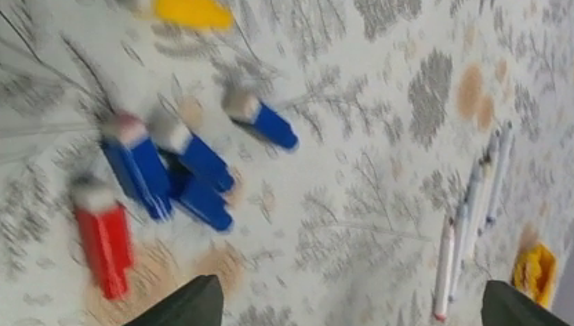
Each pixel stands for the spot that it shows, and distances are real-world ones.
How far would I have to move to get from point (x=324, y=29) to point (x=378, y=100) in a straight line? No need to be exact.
It comes to 6 cm.
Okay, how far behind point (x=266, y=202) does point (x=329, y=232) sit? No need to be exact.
Roughly 4 cm.
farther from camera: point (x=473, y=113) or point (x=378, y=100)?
That's point (x=473, y=113).
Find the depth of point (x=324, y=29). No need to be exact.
Roughly 28 cm.
